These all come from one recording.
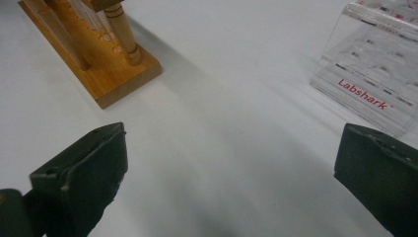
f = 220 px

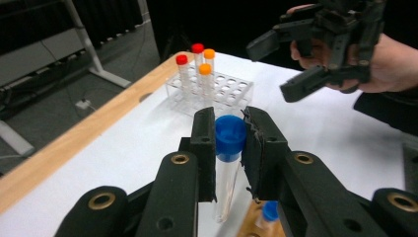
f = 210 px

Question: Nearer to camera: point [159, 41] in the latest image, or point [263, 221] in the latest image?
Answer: The closer one is point [263, 221] in the latest image.

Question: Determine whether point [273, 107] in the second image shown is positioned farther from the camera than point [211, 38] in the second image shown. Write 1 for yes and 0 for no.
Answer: 0

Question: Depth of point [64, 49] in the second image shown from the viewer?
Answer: Maybe 61.4 inches.

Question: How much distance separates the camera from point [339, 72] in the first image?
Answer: Estimated at 6.7 inches.

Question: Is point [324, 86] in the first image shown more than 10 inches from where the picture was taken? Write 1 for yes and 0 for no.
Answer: 0

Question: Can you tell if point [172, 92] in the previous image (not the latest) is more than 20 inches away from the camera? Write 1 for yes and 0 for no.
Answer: 0

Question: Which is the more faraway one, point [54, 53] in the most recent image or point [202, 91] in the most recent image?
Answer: Point [54, 53] in the most recent image, I'd say.

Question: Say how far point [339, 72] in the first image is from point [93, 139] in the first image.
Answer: That's roughly 7.1 inches.

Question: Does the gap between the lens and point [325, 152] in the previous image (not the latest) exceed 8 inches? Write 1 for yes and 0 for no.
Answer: 0

